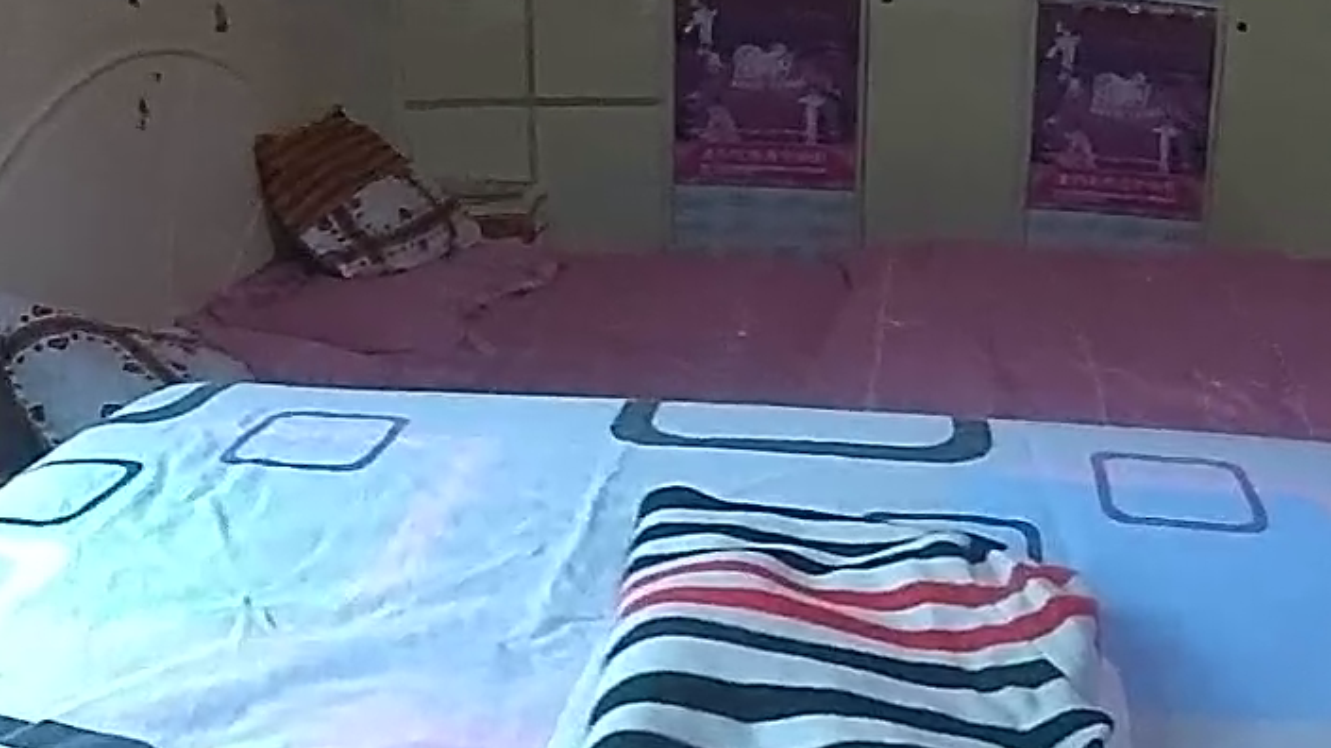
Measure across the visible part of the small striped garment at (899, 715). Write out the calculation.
Physical size: about 20.8 cm
Endpoints: (590, 679), (1128, 743)
Apparent size = sqrt((1128 - 590)^2 + (743 - 679)^2) = 542 px
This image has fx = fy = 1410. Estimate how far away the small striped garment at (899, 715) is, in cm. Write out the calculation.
Distance from the camera = focal length * physical size / apparent size = 1410 * 20.8 / 542 = 54.1 cm
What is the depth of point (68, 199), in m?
1.51
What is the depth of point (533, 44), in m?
2.70
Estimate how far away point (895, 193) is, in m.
2.78
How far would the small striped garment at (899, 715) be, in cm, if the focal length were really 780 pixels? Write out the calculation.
Distance from the camera = focal length * physical size / apparent size = 780 * 20.8 / 542 = 29.9 cm
